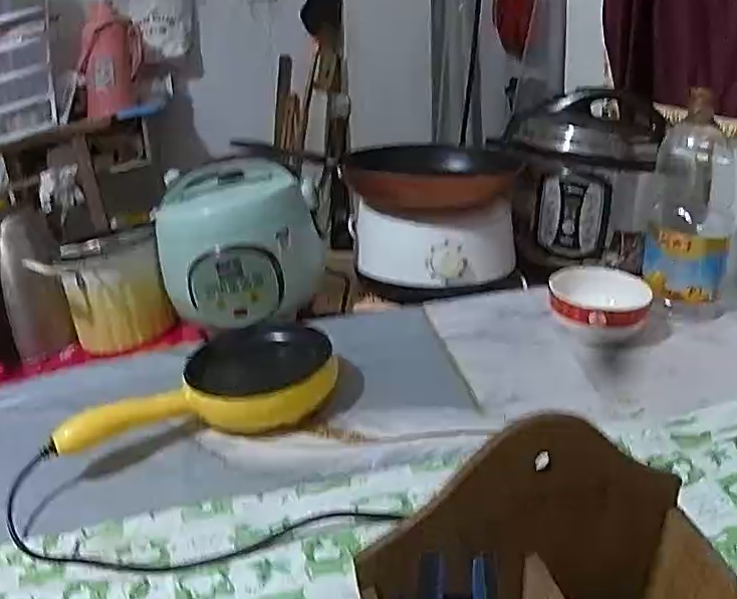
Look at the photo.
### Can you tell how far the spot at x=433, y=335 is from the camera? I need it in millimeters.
711 millimeters

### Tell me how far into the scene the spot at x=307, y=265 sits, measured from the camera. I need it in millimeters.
789 millimeters

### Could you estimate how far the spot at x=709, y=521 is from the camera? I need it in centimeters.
38.8 centimeters

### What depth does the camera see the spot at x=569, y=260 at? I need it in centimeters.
83.8 centimeters

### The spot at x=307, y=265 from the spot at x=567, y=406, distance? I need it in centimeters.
38.1 centimeters

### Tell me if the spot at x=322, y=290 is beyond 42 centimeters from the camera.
Yes

